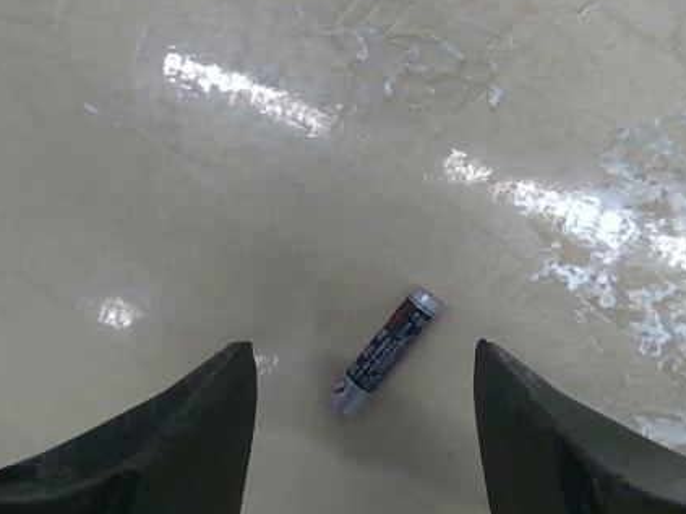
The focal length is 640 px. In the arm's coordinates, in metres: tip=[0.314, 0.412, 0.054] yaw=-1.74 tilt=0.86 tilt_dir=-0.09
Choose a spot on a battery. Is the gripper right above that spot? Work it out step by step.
Battery: pixel (419, 307)
Where the gripper would land: (377, 340)
Offset right in the image ≈ 0.011 m
Offset up in the image ≈ 0.010 m
Image right, in the arm's axes = (cos(yaw), sin(yaw)) = (cos(-1.74), sin(-1.74)) = (-0.168, -0.986)
Image up, in the arm's axes = (-sin(yaw), cos(yaw)) = (0.986, -0.168)
Move = offset right × image right + offset up × image up = 0.011 × (-0.168, -0.986) + 0.010 × (0.986, -0.168) = (0.008, -0.013) m
New position = tip + move = (0.314, 0.412) + (0.008, -0.013) = (0.322, 0.399) m
Length of the move = √(0.008² + (-0.013)²) = 0.015 m
Lined up (within 0.02 m)? 0.015 < 0.02, so yes
